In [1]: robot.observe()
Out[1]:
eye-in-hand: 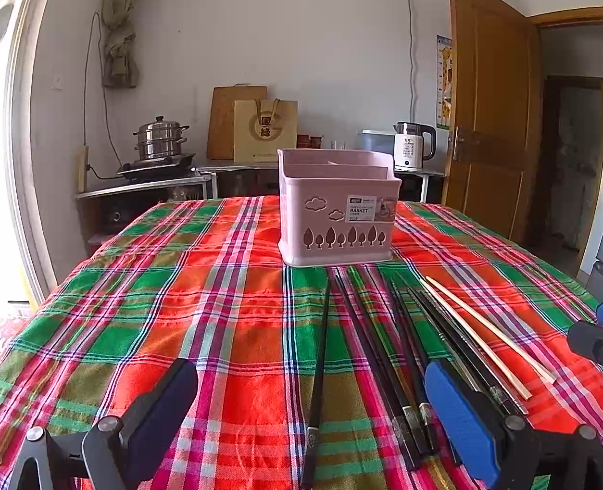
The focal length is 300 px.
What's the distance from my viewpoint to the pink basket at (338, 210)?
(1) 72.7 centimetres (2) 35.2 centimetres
2
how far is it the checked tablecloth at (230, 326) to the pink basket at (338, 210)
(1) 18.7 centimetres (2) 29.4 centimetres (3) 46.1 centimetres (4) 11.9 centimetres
1
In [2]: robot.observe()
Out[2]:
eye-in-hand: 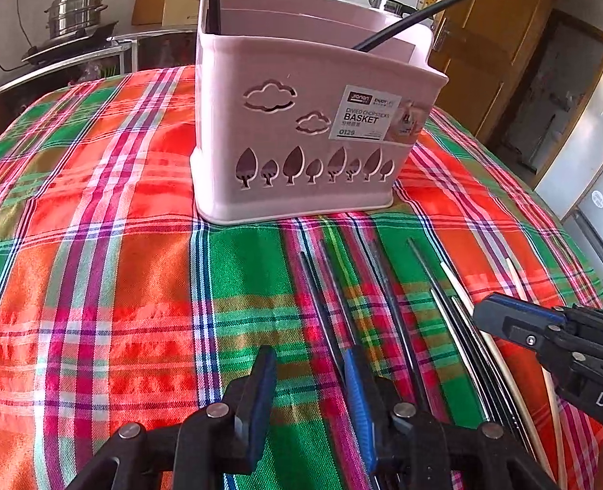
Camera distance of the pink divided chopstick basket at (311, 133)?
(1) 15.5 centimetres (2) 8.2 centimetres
1
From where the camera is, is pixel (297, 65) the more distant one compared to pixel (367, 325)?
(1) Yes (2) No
2
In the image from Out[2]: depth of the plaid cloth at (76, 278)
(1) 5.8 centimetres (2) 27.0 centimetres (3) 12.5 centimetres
3
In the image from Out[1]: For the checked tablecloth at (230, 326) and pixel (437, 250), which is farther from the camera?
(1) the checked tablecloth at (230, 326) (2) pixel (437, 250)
2
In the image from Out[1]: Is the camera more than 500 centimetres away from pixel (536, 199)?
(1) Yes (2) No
2
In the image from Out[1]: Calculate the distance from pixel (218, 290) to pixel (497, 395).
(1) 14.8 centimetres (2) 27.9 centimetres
2
